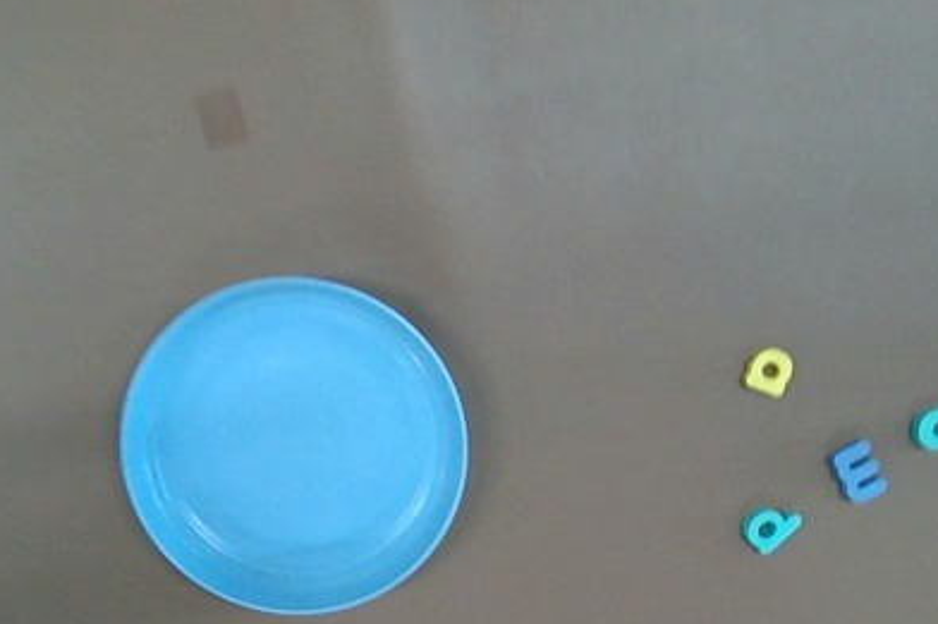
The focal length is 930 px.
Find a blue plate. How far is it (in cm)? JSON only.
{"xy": [290, 433], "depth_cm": 54.9}
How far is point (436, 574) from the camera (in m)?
0.57
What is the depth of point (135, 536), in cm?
56.5
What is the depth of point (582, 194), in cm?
52.5
